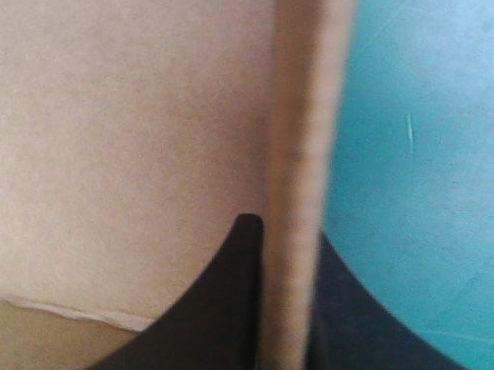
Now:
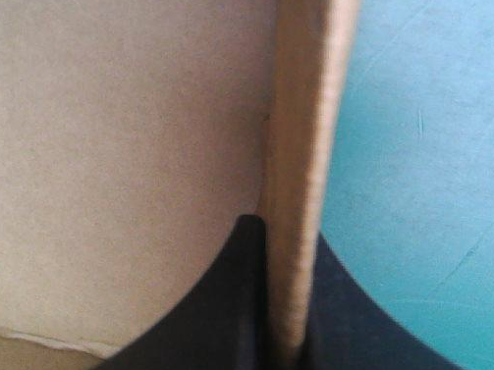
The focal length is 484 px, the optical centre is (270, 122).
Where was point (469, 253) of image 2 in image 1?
[472, 279]
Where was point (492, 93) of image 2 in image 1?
out of view
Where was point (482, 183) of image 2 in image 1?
[486, 200]
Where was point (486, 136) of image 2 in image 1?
[489, 147]
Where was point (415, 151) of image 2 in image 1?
[406, 164]
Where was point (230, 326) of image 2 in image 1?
on the gripper
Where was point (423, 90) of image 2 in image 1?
[413, 94]
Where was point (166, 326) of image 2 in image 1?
on the gripper
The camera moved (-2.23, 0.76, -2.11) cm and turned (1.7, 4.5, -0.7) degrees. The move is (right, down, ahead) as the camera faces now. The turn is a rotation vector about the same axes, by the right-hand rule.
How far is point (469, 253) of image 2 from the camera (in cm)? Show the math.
Same point in image 1: (472, 279)
Lens distortion: small
With the camera's turn undone = (472, 279) rotated by (-1.7, -4.5, 0.7) degrees = (429, 292)
Shift in x = 429 - 469 = -40 px
Pixels from centre = 429 - 270 = 159 px
Depth = (focal length * move right - pixels from centre * move ahead) / shift = (484 * (-2.23) - 159 * (-2.11)) / (-40) = (-1079.32 - (-335.49)) / (-40) = -743.83 / (-40) = 18.6 cm
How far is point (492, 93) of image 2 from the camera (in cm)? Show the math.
Same point in image 1: out of view, so can't triangulate
Depth ~ 16.9 cm
